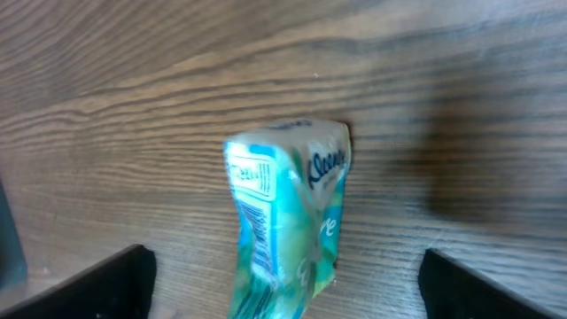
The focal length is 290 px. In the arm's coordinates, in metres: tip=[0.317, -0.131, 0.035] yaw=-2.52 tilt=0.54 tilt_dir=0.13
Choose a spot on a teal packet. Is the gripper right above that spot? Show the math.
Teal packet: at (286, 158)
Spot straight below the gripper: (281, 262)
Error right in the image ≈ 0.006 m
Error up in the image ≈ 0.038 m
Image right, in the arm's axes = (cos(yaw), sin(yaw)) = (cos(-2.52), sin(-2.52)) = (-0.813, -0.582)
Image up, in the arm's axes = (-sin(yaw), cos(yaw)) = (0.582, -0.813)
Move = error right · image right + error up · image up = 0.006 · (-0.813, -0.582) + 0.038 · (0.582, -0.813) = (0.017, -0.034) m
Target = tip + move = (0.317, -0.131) + (0.017, -0.034) = (0.334, -0.165) m
Distance to move = √(0.017² + (-0.034)²) = 0.038 m
Lined up (within 0.02 m)? 0.038 ≥ 0.02, so no
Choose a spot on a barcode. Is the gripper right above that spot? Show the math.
Barcode: at (254, 213)
Spot straight below the gripper: (281, 262)
Error right in the image ≈ -0.005 m
Error up in the image ≈ 0.019 m
Image right, in the arm's axes = (cos(yaw), sin(yaw)) = (cos(-2.52), sin(-2.52)) = (-0.813, -0.582)
Image up, in the arm's axes = (-sin(yaw), cos(yaw)) = (0.582, -0.813)
Move = error right · image right + error up · image up = -0.005 · (-0.813, -0.582) + 0.019 · (0.582, -0.813) = (0.015, -0.013) m
Target = tip + move = (0.317, -0.131) + (0.015, -0.013) = (0.332, -0.144) m
Distance to move = √(0.015² + (-0.013)²) = 0.01985 m
Lined up (within 0.02 m)? 0.01985 < 0.02, so yes
